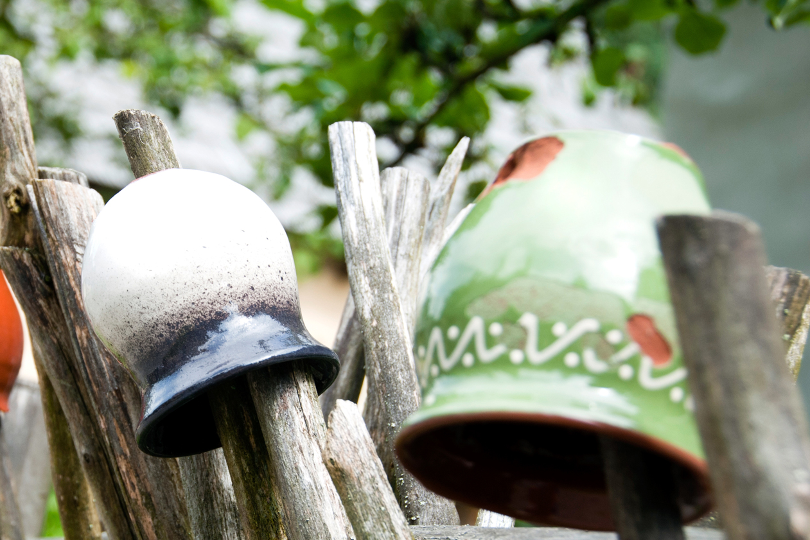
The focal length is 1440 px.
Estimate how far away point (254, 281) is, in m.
0.865
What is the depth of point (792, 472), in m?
0.654
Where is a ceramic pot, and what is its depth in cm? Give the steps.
Position in the image: (555, 332)
Endpoints: (514, 513), (604, 131)
Size in pixels = √((604 − 514)² + (513 − 131)²) = 392 px
Real size ≈ 19.7 cm
Distance from the camera = focal length × real size / size in pixels = 1440 × 19.7 / 392 = 72.4 cm
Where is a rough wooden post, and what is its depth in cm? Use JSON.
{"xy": [108, 455], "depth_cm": 101.9}
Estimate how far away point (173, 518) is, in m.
0.982
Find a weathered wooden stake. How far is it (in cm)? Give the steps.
Position in the image: (380, 312)
Endpoints: (349, 121), (422, 524)
Size in pixels = √((422 − 349)² + (524 − 121)²) = 410 px
Real size ≈ 28.8 cm
Distance from the camera = focal length × real size / size in pixels = 1440 × 28.8 / 410 = 101.2 cm
